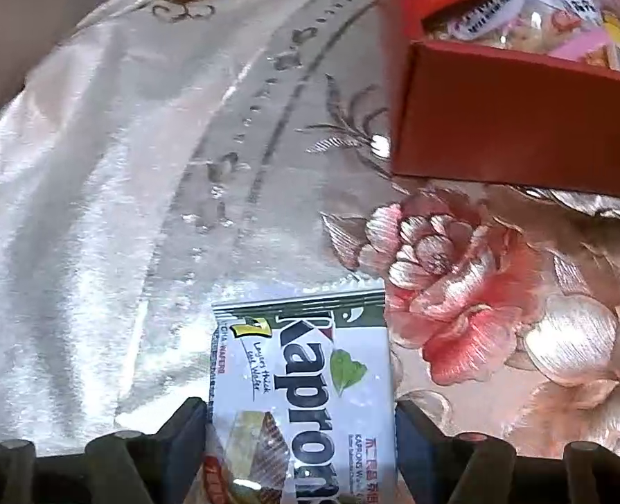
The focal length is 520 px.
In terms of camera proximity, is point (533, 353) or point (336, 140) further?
point (336, 140)

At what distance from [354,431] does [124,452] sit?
0.070m

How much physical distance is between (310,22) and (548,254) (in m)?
0.181

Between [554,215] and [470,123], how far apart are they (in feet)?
0.198

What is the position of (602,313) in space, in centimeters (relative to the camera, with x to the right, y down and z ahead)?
(11.9, 2.3, 18.4)

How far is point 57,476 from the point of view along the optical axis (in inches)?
3.25

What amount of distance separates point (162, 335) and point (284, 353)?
5.4cm

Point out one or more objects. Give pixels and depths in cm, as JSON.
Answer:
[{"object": "satin floral cloth", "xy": [101, 196], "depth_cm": 21.0}]

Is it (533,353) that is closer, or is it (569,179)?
(533,353)

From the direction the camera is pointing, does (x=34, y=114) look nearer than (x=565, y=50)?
No

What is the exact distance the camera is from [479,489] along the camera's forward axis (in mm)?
77

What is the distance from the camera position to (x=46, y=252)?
19.8cm

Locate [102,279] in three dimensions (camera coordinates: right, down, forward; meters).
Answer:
(-0.082, 0.010, 0.191)

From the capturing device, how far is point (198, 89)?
241mm

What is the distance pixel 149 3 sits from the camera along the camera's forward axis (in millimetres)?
279

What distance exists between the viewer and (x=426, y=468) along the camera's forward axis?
0.345 ft

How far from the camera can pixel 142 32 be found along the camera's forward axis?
0.261 metres

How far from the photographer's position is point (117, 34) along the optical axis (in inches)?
10.21
